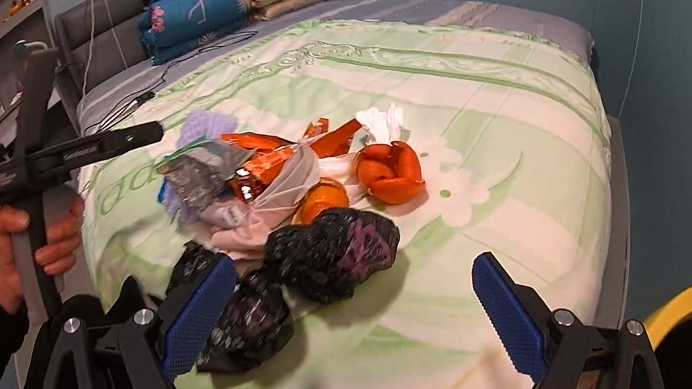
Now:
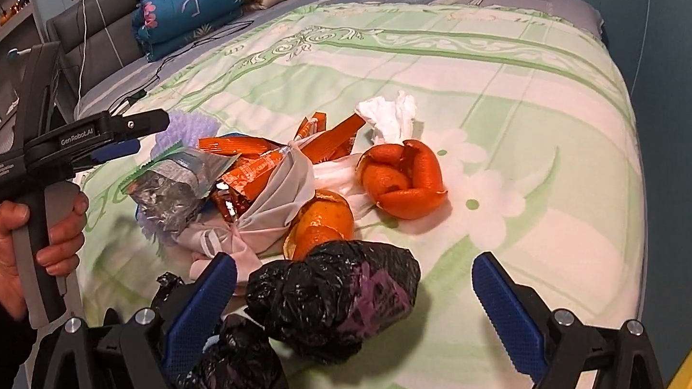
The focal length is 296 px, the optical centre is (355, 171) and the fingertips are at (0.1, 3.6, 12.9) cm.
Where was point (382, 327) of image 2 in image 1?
[370, 271]
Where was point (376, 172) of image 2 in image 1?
[368, 165]
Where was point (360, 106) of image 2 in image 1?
[358, 115]
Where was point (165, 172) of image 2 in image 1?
[198, 156]
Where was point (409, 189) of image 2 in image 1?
[394, 178]
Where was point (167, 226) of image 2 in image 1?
[193, 203]
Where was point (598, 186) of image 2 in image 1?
[556, 184]
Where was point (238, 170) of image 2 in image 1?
[256, 160]
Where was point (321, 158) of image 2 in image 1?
[324, 154]
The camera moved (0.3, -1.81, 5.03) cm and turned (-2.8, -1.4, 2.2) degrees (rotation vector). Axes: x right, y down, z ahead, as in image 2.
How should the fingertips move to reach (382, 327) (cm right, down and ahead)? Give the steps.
Same point in image 1: (370, 271)
Lens distortion: too large to triangulate
Estimated depth ~ 11.2 cm
Right of the camera ~ 1.2 cm
Down from the camera ~ 6.6 cm
Offset = (right, down, depth) - fingertips = (1.2, 6.6, 11.2) - (0.1, 3.6, 12.9) = (1.1, 3.0, -1.7) cm
Between the fingers? no
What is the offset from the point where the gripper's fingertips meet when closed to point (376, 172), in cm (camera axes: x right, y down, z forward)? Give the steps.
Same point in image 1: (368, 165)
Lens distortion: small
With the camera's turn undone = (368, 165) rotated by (2.8, 1.4, -2.2) degrees = (375, 150)
Shift in y = 150 - 172 = -22 px
Pixels from centre = 150 - 171 = -21 px
Depth = (focal length * move down - pixels from centre * move ahead) / shift = (296 * (-1.81) - (-21) * 5.03) / (-22) = (-535.76 - (-105.63)) / (-22) = -430.13 / (-22) = 19.6 cm
Right of the camera = (x - centre x) * depth / focal length = (376 - 355) * 19.6 / 296 = 1.4 cm
Down from the camera = (y - centre y) * depth / focal length = (172 - 171) * 19.6 / 296 = 0.1 cm
Offset = (right, down, depth) - fingertips = (1.4, 0.1, 19.6) - (0.1, 3.6, 12.9) = (1.3, -3.5, 6.7) cm
Between the fingers? no
